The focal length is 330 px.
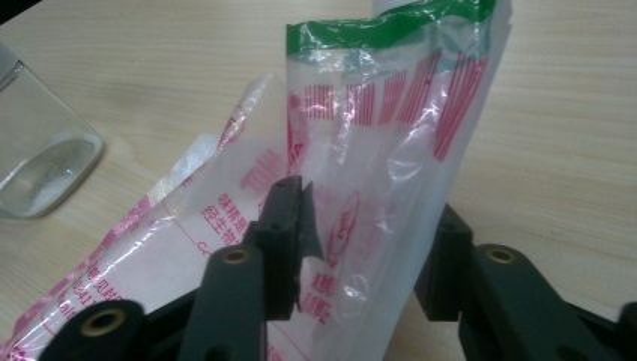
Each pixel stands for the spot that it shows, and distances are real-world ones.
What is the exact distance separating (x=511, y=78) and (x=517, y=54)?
0.024 m

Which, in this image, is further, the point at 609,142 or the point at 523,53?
the point at 523,53

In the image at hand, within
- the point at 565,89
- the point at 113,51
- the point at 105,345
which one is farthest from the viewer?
the point at 113,51

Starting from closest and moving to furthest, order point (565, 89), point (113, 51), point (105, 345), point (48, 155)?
point (105, 345) < point (565, 89) < point (48, 155) < point (113, 51)

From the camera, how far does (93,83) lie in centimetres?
30.1

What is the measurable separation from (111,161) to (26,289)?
87mm

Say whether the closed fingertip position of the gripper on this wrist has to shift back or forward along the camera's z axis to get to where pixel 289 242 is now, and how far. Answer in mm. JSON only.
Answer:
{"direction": "back", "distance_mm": 39}

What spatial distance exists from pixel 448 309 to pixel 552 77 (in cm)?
16.9

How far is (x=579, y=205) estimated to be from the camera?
0.441ft

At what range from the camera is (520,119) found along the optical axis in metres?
0.166

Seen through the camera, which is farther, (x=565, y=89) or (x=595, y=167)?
(x=565, y=89)

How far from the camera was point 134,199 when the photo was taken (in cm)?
19.3

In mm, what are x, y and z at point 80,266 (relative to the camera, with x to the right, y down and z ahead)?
(-125, 45, 171)

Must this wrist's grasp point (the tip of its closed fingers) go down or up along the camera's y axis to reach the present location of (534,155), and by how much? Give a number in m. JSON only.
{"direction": "up", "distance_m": 0.021}

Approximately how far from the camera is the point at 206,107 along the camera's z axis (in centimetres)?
23.4

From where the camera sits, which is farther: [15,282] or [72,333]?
[15,282]

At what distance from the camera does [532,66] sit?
7.43 inches

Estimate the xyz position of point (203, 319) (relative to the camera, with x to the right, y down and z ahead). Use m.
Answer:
(-0.018, 0.022, 0.053)

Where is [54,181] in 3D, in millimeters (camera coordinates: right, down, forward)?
(-164, 0, 202)

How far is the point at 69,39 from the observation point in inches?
14.96

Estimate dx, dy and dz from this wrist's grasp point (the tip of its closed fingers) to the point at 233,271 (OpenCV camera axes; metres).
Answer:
(-0.026, 0.010, -0.048)

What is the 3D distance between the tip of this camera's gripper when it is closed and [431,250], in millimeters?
42

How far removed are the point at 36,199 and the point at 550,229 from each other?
28.0cm

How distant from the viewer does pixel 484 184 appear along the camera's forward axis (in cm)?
14.9

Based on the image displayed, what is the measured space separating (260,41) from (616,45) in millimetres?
241

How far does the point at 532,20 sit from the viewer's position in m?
0.216
